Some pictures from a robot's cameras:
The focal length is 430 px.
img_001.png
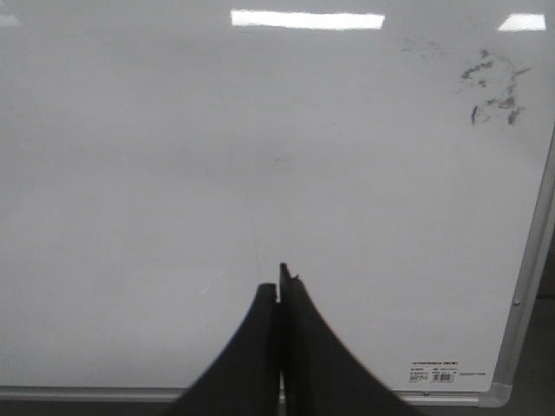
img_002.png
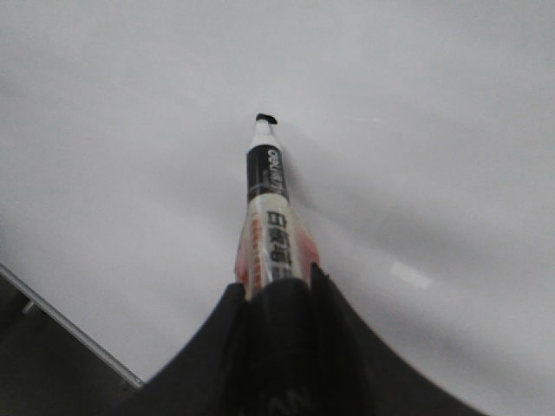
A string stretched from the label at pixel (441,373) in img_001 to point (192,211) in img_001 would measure 11 inches.
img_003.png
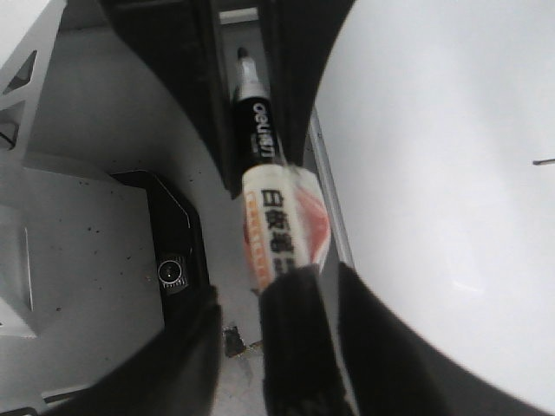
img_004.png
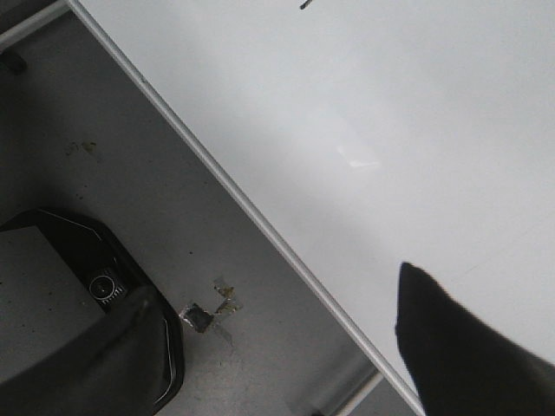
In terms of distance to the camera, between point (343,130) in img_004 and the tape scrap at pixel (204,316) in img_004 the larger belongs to the tape scrap at pixel (204,316) in img_004.
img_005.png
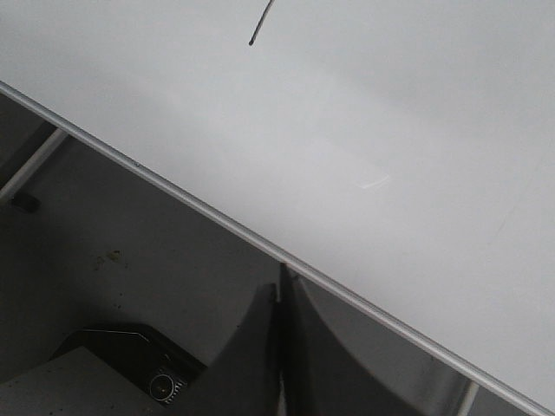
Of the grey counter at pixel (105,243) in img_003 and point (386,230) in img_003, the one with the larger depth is the grey counter at pixel (105,243) in img_003.
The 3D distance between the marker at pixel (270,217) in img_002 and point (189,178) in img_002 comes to 5 inches.
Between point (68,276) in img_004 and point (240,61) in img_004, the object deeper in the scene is point (68,276) in img_004.
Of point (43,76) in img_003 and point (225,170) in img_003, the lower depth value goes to point (225,170) in img_003.
